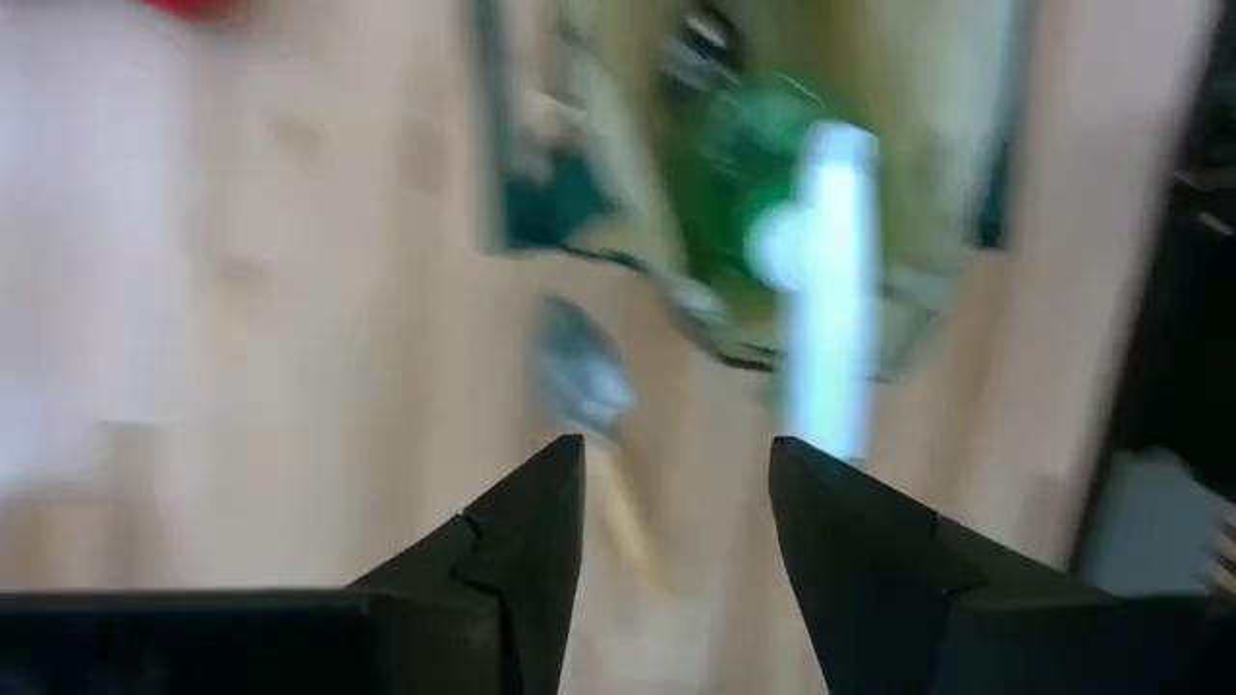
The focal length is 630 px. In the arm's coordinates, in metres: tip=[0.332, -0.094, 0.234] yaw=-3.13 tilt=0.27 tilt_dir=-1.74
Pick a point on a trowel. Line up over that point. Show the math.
Trowel: at (588, 417)
Where the gripper would land: (623, 354)
Error right in the picture ≈ -0.018 m
Error up in the picture ≈ -0.035 m
Picture right, in the arm's axes = (cos(yaw), sin(yaw)) = (cos(-3.13), sin(-3.13)) = (-1.000, -0.012)
Picture up, in the arm's axes = (-sin(yaw), cos(yaw)) = (0.012, -1.000)
Move = error right × picture right + error up × picture up = -0.018 × (-1.000, -0.012) + (-0.035) × (0.012, -1.000) = (0.018, 0.035) m
Target = tip + move = (0.332, -0.094) + (0.018, 0.035) = (0.350, -0.059) m
Distance to move = √(0.018² + 0.035²) = 0.039 m
Lined up before moving (within 0.02 m)? 0.039 ≥ 0.02, so no
